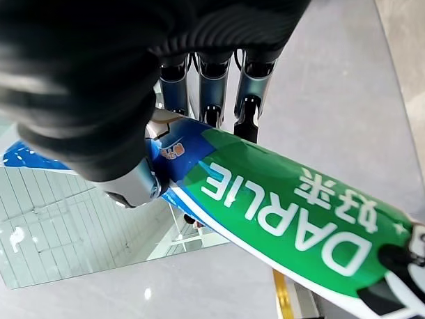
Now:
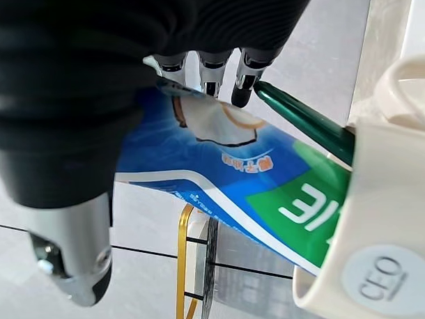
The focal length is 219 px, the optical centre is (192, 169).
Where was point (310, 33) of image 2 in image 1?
[327, 59]
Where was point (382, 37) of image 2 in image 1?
[411, 38]
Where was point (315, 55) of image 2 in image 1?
[342, 76]
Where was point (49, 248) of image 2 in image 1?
moved
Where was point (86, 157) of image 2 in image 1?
on the gripper
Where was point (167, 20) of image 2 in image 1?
on the gripper
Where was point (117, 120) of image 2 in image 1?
on the gripper
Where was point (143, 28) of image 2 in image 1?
on the gripper
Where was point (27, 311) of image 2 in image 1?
out of view
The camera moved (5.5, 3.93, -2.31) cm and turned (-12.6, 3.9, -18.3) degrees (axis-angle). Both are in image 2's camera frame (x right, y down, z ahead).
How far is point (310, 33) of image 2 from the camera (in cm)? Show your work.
Same point in image 1: (327, 59)
Lens distortion: small
With the camera's turn undone = (327, 59) rotated by (12.6, -3.9, 18.3) degrees = (359, 51)
Parallax in x = 359 - 310 = 49 px
Pixels from centre = 359 - 192 = 167 px
Depth = (focal length * move right - pixels from centre * move ahead) / parallax = (219 * 5.5 - 167 * (-2.31)) / 49 = (1204.5 - (-385.77)) / 49 = 1590.27 / 49 = 32.5 cm
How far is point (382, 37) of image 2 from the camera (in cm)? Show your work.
Same point in image 1: (411, 38)
Lens distortion: too large to triangulate
Estimated depth ~ 26.4 cm
